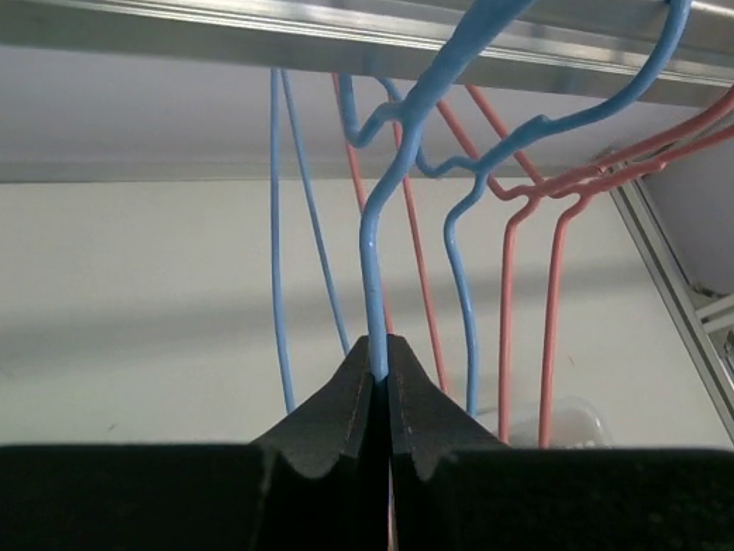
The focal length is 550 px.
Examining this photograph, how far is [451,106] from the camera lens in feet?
2.28

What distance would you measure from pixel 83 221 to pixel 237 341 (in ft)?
0.65

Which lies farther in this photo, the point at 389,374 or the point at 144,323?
the point at 144,323

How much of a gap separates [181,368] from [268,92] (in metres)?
0.30

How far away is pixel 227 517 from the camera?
0.03 m

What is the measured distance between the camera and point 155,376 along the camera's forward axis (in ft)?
1.74

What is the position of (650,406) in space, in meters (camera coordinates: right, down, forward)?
(0.393, 0.182, 0.745)

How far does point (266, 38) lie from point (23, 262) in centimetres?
53.6

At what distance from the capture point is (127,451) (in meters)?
0.04

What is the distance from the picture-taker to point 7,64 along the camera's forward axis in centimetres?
47.9

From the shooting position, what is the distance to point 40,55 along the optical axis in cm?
48.0

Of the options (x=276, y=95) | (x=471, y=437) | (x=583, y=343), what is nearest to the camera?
(x=471, y=437)

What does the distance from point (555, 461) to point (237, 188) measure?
2.153 ft

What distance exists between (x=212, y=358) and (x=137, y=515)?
0.55m

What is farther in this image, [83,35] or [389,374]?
[389,374]

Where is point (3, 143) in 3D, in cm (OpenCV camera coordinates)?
(-36.1, -13.1, 56.0)

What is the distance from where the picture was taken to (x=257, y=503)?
32 mm

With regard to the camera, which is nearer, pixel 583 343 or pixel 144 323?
pixel 144 323

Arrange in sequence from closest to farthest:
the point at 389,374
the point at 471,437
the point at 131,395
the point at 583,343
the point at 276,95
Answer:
the point at 471,437 < the point at 389,374 < the point at 131,395 < the point at 276,95 < the point at 583,343

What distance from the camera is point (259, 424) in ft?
1.79

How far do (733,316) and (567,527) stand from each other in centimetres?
89.4

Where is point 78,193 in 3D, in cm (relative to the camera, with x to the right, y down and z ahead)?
(-30.0, -8.5, 58.4)

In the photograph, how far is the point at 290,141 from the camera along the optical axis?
0.67 meters
